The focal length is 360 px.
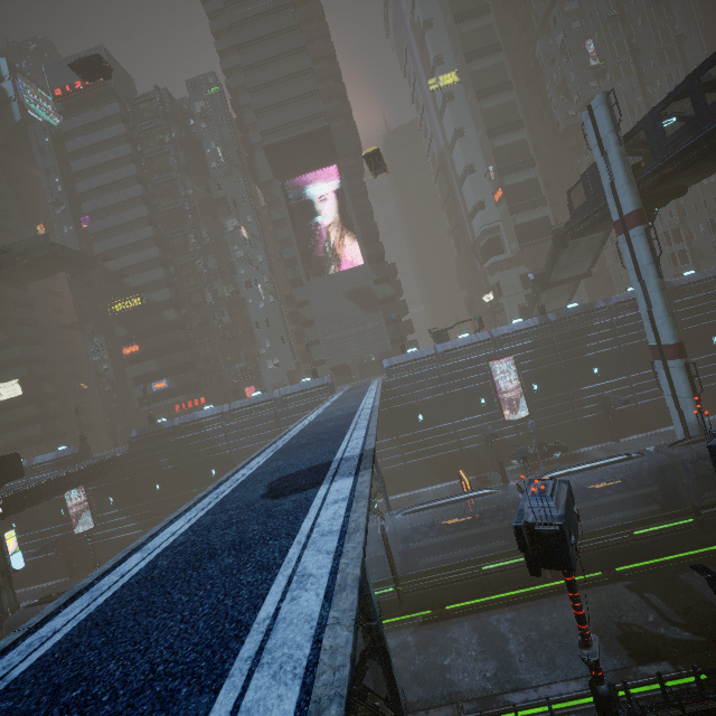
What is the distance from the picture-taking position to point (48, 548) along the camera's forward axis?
3806 centimetres

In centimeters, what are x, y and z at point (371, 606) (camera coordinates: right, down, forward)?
(43, 760, 1093)

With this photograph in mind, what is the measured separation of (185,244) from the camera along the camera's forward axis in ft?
172

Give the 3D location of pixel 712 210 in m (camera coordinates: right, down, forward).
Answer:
(48.00, -19.94, 48.53)

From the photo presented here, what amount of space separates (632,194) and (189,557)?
99.6 feet

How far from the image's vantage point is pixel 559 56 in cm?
5409

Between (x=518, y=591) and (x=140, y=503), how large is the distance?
3876 centimetres

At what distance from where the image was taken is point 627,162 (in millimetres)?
23312

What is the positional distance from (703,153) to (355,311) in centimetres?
3560

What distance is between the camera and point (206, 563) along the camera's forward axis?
213 inches

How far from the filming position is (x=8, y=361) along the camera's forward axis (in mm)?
54812

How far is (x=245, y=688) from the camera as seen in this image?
9.50 feet

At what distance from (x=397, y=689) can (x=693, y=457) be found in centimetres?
2136

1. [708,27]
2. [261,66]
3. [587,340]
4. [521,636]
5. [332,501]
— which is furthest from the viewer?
[708,27]

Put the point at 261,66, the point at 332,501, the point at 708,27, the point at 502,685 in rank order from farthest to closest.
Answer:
the point at 708,27, the point at 261,66, the point at 502,685, the point at 332,501

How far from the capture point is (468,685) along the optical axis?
16375mm

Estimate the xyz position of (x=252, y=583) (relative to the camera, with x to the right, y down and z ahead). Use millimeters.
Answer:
(-1322, 2819, 4477)

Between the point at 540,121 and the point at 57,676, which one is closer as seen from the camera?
the point at 57,676

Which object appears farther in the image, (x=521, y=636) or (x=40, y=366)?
(x=40, y=366)

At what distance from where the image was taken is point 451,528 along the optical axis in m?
21.0

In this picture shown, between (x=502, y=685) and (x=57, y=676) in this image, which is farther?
(x=502, y=685)

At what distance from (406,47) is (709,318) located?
71.2 metres

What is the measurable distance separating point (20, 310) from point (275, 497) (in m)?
69.6
